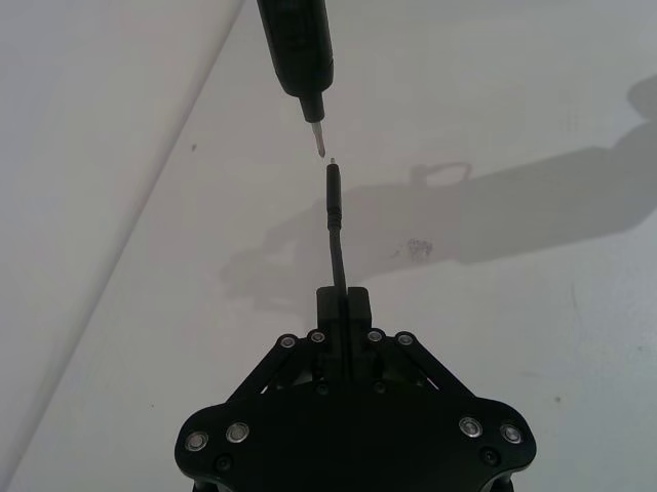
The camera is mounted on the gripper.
If you measured straight from the spot at 335,429 to the white table at pixel 534,338 with a ruler, what would you get? I need it in centimeters. Format: JSON
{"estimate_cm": 17.4}

How far are the spot at 83,19 and the spot at 79,148 from each other? I need it in centimeters. Format: JSON
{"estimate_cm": 12.6}

Q: distance between the spot at 601,244 and the spot at 548,476? I need it in centimeters. Format: JSON
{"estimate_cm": 13.7}

Does the white table at pixel 534,338 or the spot at 83,19 sit farther from the camera? Format: JSON
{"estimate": "spot at 83,19"}

At what distance from the camera does the spot at 335,429 appear? I need it in centimeters. Format: JSON
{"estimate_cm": 9.9}

Which one is more in the foreground, the spot at 649,254 or the spot at 548,476? Format: JSON
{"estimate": "spot at 548,476"}

